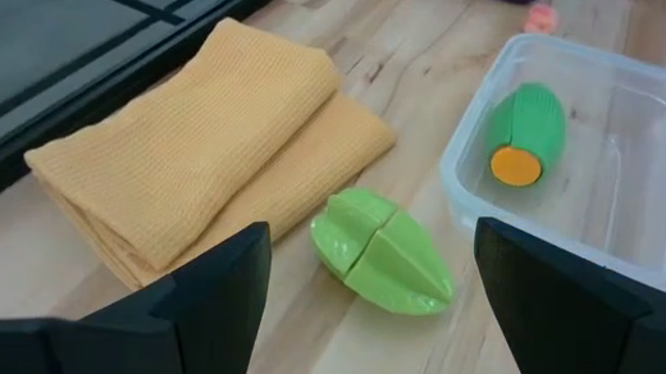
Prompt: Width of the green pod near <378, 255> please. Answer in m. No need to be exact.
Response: A grasp on the green pod near <378, 255> requires a jaw opening of about 0.05 m.

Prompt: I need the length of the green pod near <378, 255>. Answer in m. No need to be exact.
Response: Taking its longest dimension, the green pod near <378, 255> measures about 0.08 m.

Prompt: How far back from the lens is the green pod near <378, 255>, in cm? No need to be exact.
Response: The distance from the camera to the green pod near <378, 255> is 20 cm.

